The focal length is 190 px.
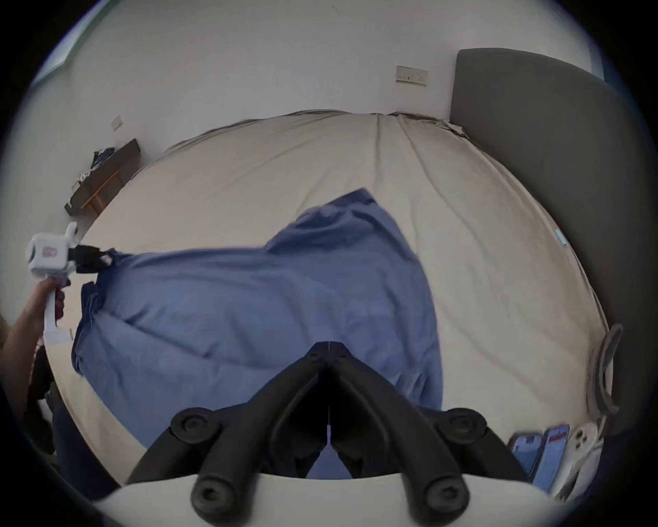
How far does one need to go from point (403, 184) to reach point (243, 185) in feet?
1.16

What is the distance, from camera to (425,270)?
23.6 cm

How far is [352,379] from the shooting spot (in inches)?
2.83

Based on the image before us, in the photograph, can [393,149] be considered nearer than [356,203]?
No

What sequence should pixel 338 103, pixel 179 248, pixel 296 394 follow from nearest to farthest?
1. pixel 296 394
2. pixel 179 248
3. pixel 338 103

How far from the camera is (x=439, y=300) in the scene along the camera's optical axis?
21.0 centimetres

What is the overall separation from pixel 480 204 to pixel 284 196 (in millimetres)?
409

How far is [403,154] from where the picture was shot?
0.46 meters

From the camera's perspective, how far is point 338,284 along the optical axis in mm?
231

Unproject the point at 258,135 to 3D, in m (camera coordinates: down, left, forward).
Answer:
(-0.536, 0.294, 0.665)

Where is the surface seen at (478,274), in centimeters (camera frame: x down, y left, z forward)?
(1.4, -21.3, 22.5)

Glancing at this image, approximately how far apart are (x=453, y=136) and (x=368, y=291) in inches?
35.36

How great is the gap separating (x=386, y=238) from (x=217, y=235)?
27.5cm

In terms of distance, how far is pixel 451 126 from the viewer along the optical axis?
2.276 ft

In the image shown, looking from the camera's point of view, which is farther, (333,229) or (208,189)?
(208,189)

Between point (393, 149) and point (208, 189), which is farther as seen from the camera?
point (393, 149)

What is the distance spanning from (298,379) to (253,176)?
18.23 inches

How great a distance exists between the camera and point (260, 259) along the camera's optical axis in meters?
0.26

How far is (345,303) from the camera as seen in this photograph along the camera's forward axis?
0.21 m

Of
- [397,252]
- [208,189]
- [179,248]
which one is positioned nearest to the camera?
[397,252]

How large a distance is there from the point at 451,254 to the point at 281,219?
0.27 metres

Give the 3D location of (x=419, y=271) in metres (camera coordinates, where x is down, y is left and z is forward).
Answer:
(0.009, -0.117, 0.234)

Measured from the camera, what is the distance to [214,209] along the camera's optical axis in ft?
1.14
